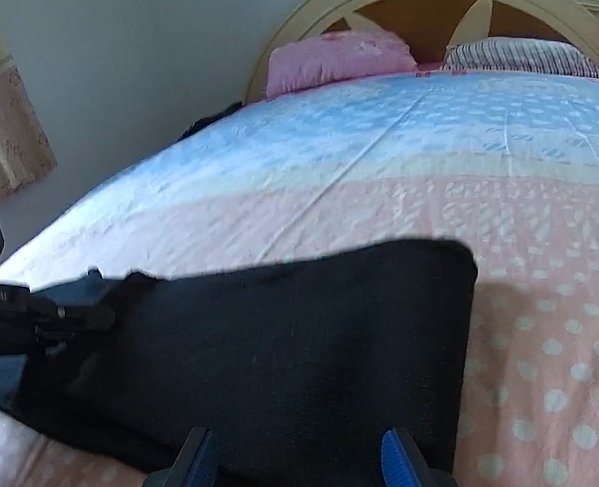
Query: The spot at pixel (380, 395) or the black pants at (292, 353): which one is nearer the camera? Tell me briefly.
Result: That would be the spot at pixel (380, 395).
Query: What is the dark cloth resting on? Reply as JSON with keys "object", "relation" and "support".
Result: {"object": "dark cloth", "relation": "on", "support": "bed"}
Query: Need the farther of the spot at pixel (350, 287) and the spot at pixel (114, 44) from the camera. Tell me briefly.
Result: The spot at pixel (114, 44) is farther.
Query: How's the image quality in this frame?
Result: Somewhat soft and grainy, dim indoor light
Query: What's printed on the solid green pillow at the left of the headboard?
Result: The pillow at the left of the headboard is pink, not green.
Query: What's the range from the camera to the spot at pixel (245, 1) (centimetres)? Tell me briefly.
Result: Its depth is about 180 centimeters.
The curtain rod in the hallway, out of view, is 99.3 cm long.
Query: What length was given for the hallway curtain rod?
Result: The hallway curtain rod is 99.3 cm long.
